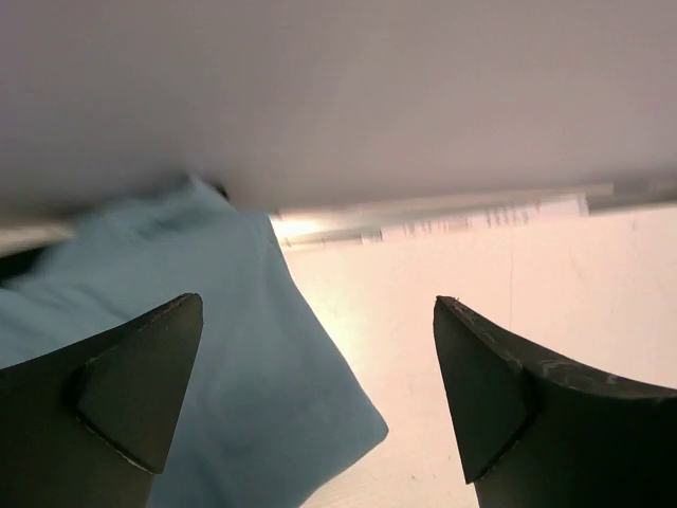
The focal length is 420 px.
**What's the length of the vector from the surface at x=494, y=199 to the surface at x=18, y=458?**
approximately 45.2 cm

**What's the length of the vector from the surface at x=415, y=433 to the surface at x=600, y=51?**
approximately 28.9 cm

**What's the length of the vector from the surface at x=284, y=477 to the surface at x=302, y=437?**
approximately 2.9 cm

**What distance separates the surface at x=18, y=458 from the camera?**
approximately 6.6 cm

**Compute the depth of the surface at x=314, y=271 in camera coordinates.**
approximately 34.9 cm

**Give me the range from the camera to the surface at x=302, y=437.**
approximately 29.9 cm

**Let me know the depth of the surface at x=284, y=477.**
approximately 28.6 cm

